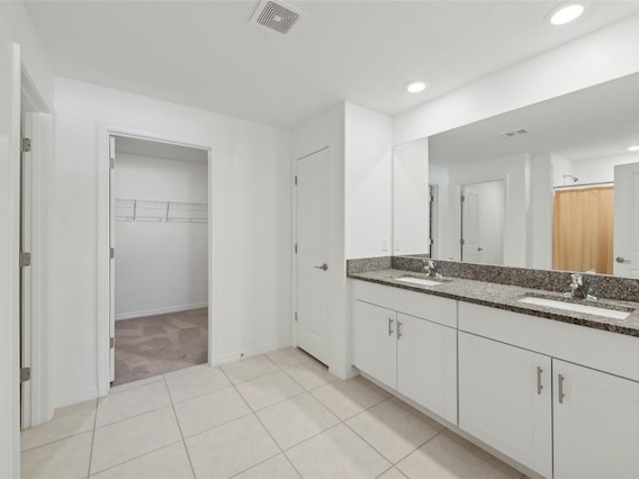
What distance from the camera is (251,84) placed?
7.37ft

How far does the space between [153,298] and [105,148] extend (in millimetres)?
2844

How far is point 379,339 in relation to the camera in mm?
2226

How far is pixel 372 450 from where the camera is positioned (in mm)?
1661

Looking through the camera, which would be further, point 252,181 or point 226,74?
point 252,181

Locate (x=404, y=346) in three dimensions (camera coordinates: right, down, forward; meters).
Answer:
(0.61, 0.76, 2.01)

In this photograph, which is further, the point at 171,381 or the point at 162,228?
the point at 162,228

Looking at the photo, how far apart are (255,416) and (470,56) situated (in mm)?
2790

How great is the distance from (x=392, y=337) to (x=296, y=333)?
4.46ft

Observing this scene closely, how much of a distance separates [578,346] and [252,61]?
241 cm

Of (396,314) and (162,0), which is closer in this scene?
(162,0)

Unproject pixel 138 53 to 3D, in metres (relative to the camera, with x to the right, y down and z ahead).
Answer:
(-1.16, -1.20, 1.89)

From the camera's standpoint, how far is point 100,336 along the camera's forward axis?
228 centimetres

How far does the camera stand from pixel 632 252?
1505mm

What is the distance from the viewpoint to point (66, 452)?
1.71 meters

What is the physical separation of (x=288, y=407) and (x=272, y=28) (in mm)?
2458

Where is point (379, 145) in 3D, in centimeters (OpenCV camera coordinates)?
(58, -89, 269)

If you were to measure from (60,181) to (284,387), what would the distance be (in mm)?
2308

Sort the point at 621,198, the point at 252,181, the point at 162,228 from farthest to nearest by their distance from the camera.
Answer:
the point at 162,228 > the point at 252,181 > the point at 621,198

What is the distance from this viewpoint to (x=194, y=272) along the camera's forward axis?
482 cm

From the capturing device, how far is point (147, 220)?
4.43 meters

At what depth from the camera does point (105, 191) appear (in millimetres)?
2311

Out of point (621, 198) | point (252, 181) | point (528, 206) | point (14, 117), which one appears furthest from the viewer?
point (252, 181)
